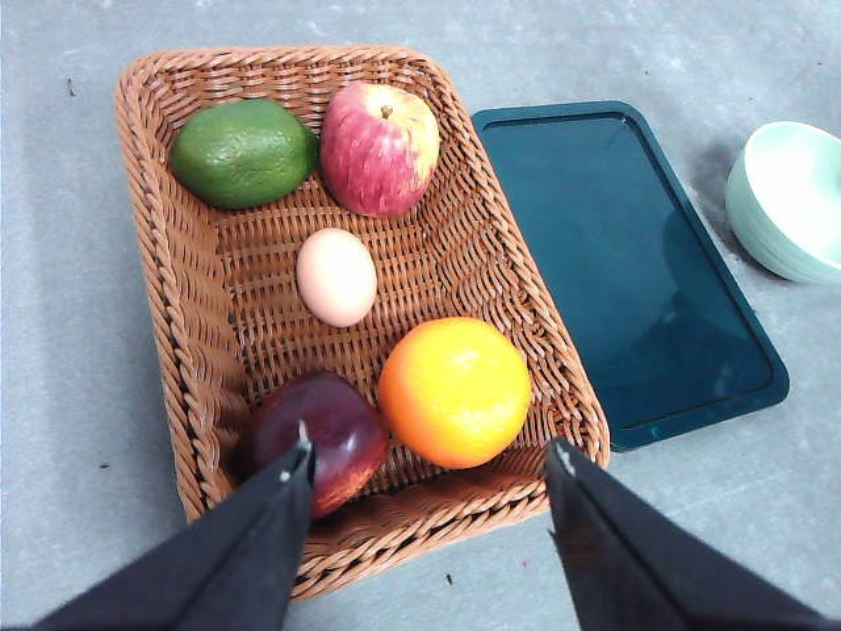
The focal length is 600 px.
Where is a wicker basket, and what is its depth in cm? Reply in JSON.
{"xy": [234, 329], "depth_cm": 33.2}
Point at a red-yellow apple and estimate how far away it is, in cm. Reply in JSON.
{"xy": [381, 141], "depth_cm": 32.9}
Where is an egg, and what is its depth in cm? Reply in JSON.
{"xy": [334, 270], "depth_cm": 31.9}
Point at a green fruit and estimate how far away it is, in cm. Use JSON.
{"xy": [241, 154], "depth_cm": 32.5}
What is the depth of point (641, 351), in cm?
40.4
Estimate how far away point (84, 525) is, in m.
0.282
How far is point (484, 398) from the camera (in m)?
0.283
